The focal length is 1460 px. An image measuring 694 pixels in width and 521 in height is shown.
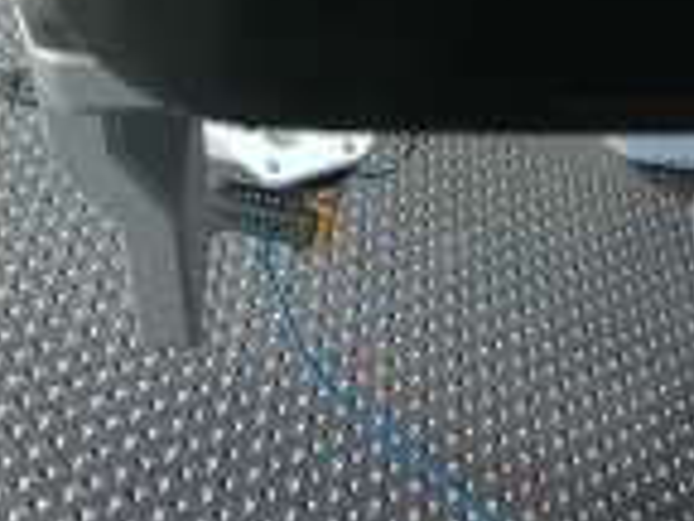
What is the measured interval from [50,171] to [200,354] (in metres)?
0.160

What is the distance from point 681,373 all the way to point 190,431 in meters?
0.315

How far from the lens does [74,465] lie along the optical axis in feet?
2.164

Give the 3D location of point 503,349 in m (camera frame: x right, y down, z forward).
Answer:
(0.088, 0.050, 0.824)

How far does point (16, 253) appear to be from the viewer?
764 millimetres

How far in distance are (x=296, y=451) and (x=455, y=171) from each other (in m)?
0.310

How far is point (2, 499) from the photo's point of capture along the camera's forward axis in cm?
63.2

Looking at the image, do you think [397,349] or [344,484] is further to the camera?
[397,349]

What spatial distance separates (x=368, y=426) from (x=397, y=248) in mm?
161

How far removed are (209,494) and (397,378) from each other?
0.481ft

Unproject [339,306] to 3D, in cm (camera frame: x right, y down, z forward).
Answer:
(-0.4, 2.5, 81.0)

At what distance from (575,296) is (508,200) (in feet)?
0.310

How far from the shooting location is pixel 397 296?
834 millimetres

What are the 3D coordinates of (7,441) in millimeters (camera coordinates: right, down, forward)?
(-153, 81, 660)

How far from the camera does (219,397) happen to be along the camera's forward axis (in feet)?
2.370

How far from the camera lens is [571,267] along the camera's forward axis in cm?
91.4

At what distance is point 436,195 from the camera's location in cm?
93.1

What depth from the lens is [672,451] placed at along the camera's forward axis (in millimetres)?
799

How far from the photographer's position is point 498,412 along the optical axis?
779 mm
